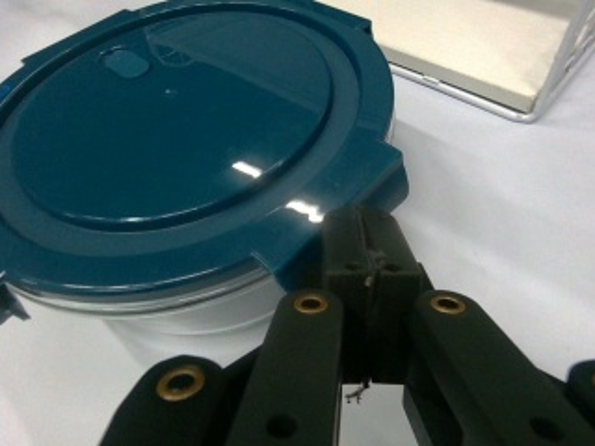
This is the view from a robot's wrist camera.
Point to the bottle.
This photo doesn't show any bottle.

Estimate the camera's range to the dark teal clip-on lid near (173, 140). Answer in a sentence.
From the viewpoint of this photo, the dark teal clip-on lid near (173, 140) is 130 mm away.

